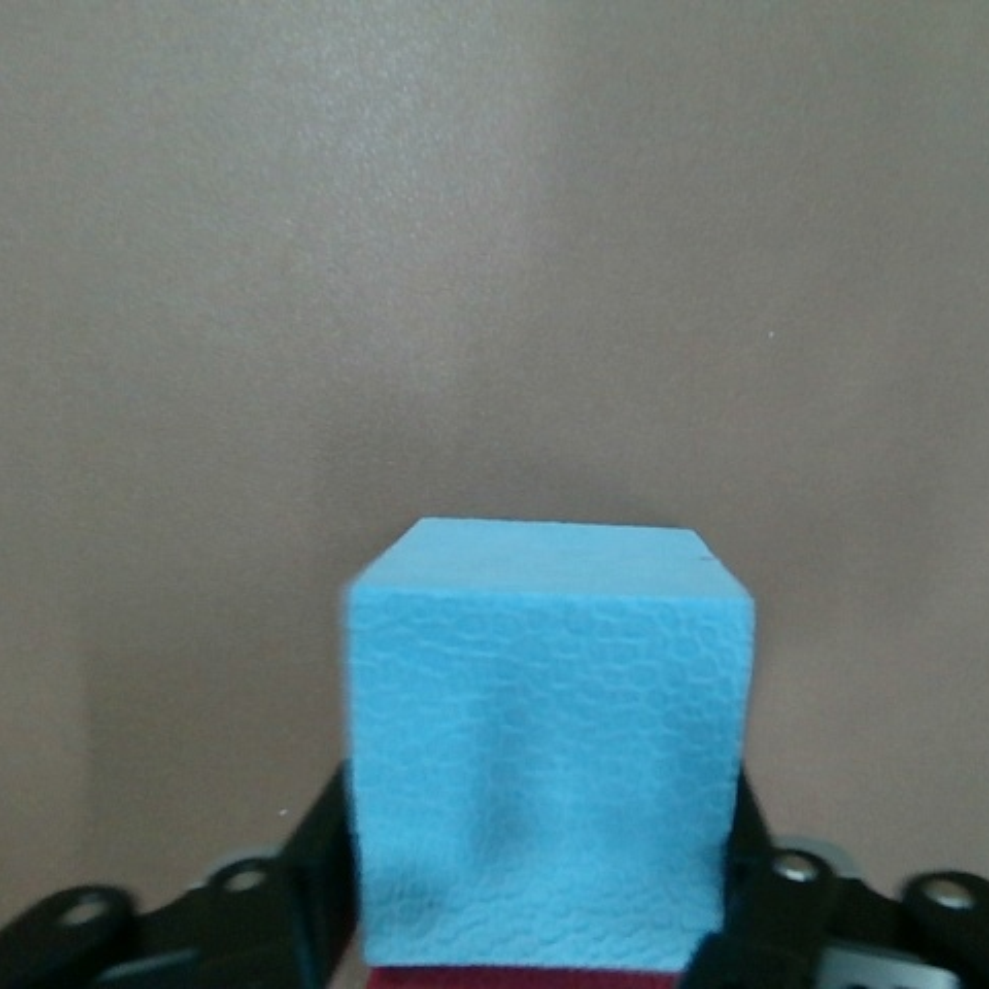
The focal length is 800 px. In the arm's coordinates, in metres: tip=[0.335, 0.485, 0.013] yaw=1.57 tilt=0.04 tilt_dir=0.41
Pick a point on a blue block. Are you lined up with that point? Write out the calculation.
Blue block: at (547, 722)
Going straight down, the gripper lands at: (541, 787)
Gap right in the image ≈ 0.003 m
Gap up in the image ≈ 0.033 m
Image right, in the arm's axes = (cos(yaw), sin(yaw)) = (cos(1.57), sin(1.57)) = (0.001, 1.000)
Image up, in the arm's axes = (-sin(yaw), cos(yaw)) = (-1.000, 0.001)
Move = gap right × image right + gap up × image up = 0.003 × (0.001, 1.000) + 0.033 × (-1.000, 0.001) = (-0.033, 0.003) m
Goal = tip + move = (0.335, 0.485) + (-0.033, 0.003) = (0.302, 0.488) m
Length of the move = √((-0.033)² + 0.003²) = 0.033 m
Lined up (within 0.02 m)? 0.033 ≥ 0.02, so no
